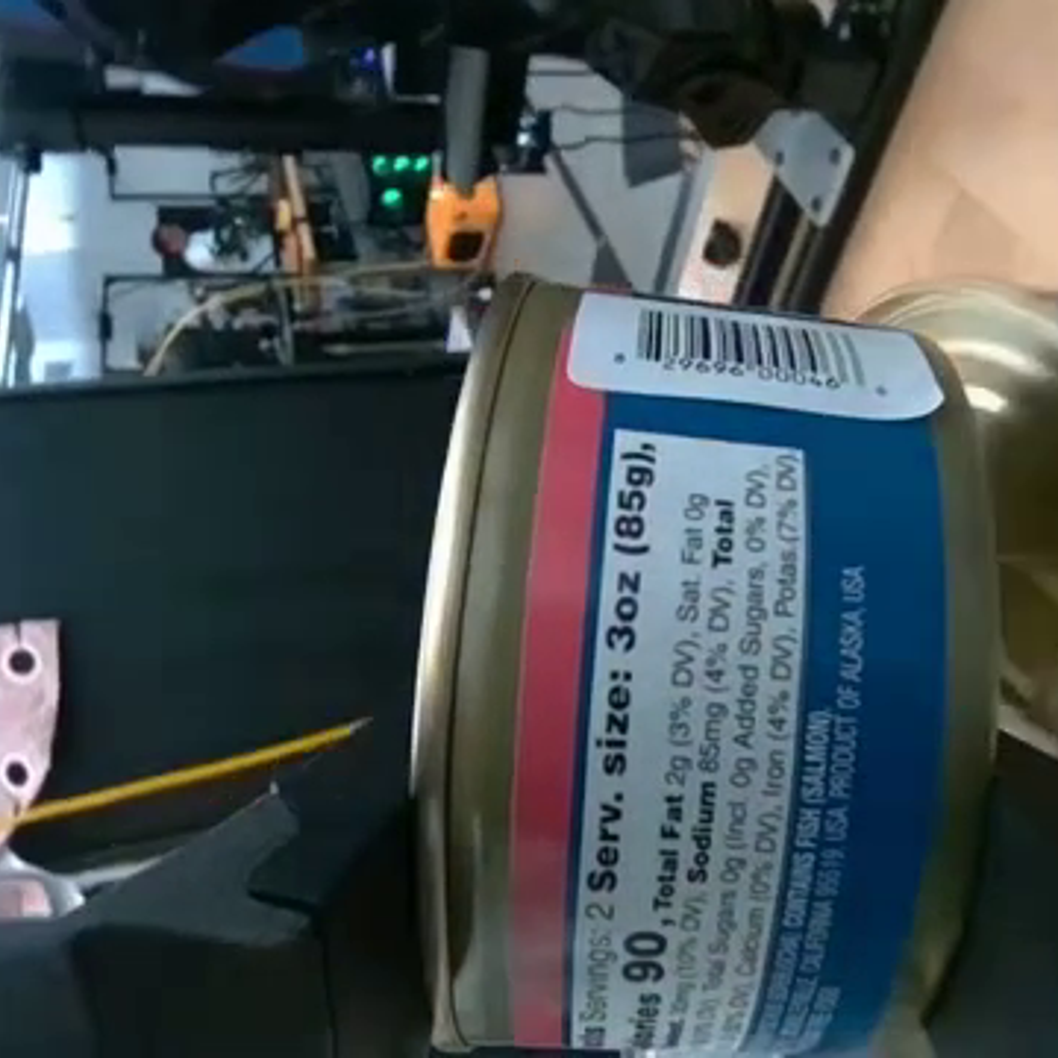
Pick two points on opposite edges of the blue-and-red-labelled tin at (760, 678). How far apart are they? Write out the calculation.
True span ≈ 4.5 cm
Edges: (423, 660), (993, 692)
Span in the image = √((993 - 423)² + (692 - 660)²) = 571 px
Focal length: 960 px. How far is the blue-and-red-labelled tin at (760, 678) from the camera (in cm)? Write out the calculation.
Depth = focal length × true span / span in the image = 960 × 4.5 / 571 = 7.6 cm
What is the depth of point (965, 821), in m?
0.077
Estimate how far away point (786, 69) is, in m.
0.503
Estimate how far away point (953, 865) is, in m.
0.077
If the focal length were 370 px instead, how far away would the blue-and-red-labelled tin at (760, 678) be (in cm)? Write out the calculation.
Depth = focal length × true span / span in the image = 370 × 4.5 / 571 = 2.9 cm
